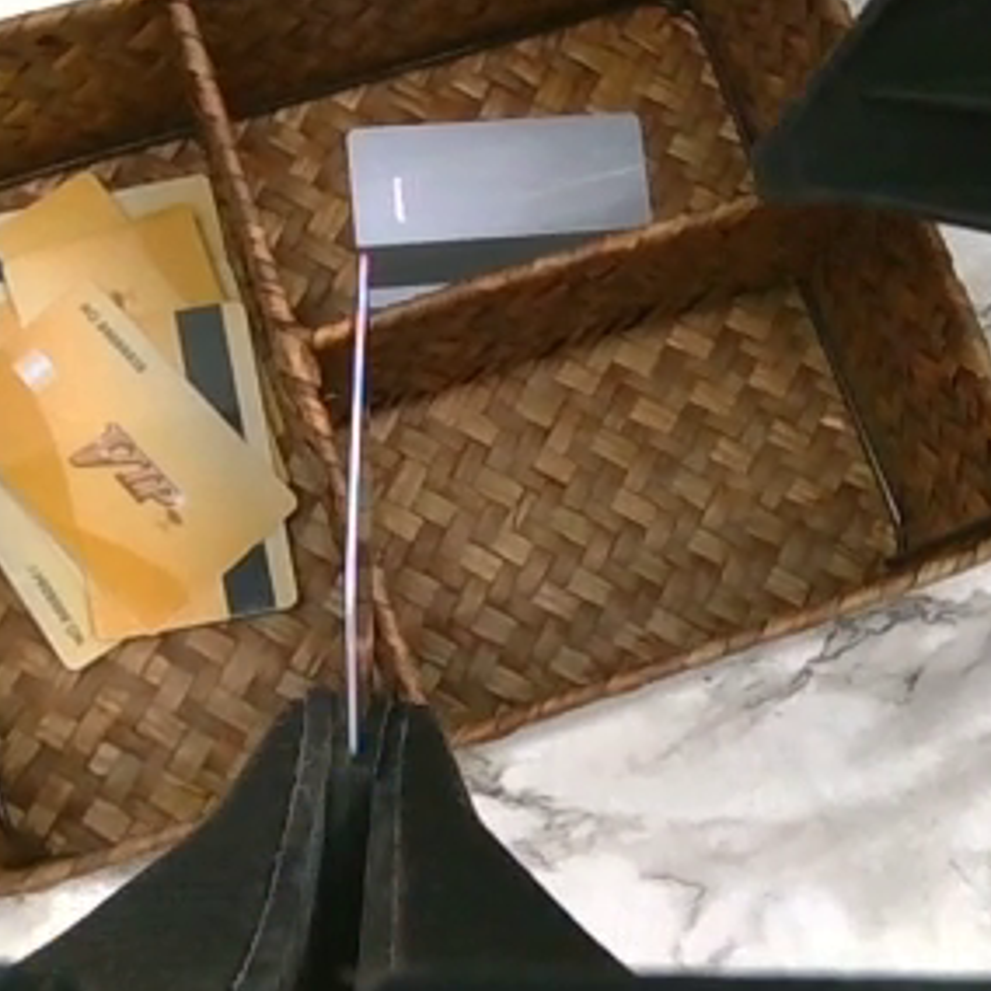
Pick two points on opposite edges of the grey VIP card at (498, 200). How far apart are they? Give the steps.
Actual size ≈ 8.6 cm
Edge pixels: (353, 220), (647, 181)
Apparent size = √((647 - 353)² + (220 - 181)²) = 297 px
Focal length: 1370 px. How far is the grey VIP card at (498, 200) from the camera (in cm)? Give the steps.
Distance from the camera = focal length · actual size / apparent size = 1370 · 8.6 / 297 = 39.7 cm
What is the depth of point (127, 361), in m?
0.371
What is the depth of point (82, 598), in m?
0.362
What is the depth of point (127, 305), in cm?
37.4
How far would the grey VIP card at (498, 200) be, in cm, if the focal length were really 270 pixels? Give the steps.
Distance from the camera = focal length · actual size / apparent size = 270 · 8.6 / 297 = 7.8 cm
